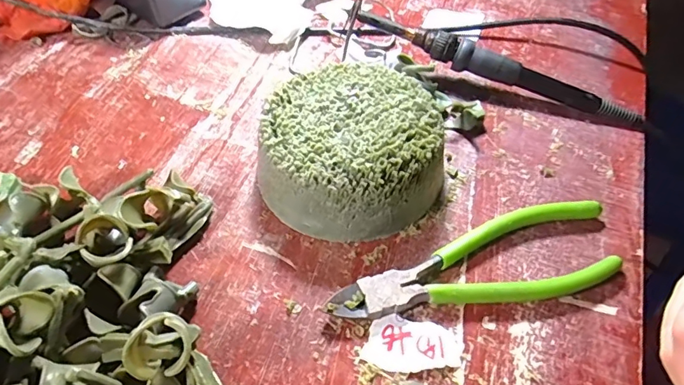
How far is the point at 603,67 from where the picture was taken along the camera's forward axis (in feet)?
1.188

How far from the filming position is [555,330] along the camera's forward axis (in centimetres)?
23.1

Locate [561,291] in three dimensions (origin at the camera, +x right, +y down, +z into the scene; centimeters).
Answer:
(11.0, 5.0, 23.6)

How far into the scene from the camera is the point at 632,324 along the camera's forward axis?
233 mm

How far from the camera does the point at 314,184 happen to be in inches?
9.39

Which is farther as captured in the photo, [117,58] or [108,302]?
[117,58]

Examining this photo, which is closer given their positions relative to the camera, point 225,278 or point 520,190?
point 225,278

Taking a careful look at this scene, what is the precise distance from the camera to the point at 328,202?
24.3 centimetres

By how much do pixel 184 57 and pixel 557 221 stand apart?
0.947ft

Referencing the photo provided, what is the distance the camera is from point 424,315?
0.236 meters

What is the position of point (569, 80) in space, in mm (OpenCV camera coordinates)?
(171, -85, 355)

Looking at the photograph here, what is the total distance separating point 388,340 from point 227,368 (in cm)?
7.7

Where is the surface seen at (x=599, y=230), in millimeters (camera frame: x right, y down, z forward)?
(147, 22, 269)

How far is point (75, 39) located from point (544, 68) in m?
0.368

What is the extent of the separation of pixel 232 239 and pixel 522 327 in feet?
0.520

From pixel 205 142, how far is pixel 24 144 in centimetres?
11.7

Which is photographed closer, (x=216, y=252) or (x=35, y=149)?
(x=216, y=252)

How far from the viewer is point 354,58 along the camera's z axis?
0.359m

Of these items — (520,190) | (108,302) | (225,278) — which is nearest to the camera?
(108,302)

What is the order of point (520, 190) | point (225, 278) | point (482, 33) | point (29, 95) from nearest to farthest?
point (225, 278)
point (520, 190)
point (29, 95)
point (482, 33)

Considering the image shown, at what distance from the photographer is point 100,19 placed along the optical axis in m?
0.382

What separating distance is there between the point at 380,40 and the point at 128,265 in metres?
0.253

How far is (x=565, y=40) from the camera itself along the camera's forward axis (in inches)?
15.07
